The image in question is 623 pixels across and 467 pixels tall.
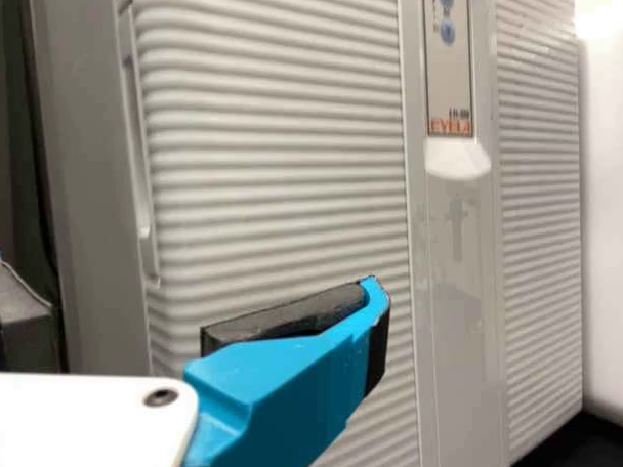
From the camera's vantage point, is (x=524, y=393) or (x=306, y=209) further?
(x=524, y=393)

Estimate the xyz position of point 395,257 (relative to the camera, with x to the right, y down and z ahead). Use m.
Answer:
(0.041, 0.012, 0.228)

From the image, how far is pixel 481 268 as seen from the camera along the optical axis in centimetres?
26.7

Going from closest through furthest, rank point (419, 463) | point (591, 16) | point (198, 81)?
point (198, 81) < point (419, 463) < point (591, 16)

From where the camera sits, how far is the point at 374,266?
0.22 metres

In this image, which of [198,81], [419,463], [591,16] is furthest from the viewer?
[591,16]

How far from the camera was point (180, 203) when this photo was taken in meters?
0.17

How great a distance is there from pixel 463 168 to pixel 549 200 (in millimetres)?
96

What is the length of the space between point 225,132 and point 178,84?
24 millimetres

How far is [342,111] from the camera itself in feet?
0.68

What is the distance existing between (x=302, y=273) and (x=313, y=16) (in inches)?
4.30

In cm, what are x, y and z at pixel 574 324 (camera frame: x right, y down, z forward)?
(19.0, 6.5, 33.5)

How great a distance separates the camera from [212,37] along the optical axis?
0.565 feet

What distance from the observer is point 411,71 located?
230 mm

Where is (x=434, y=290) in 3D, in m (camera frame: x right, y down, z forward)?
(0.065, 0.030, 0.245)

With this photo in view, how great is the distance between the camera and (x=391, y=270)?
0.23 meters

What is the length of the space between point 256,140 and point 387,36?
0.09 meters

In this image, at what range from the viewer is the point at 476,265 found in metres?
0.27

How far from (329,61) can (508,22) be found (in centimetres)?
14.3

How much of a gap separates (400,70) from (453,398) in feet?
0.58

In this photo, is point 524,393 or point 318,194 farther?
point 524,393

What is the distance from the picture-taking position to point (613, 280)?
340mm
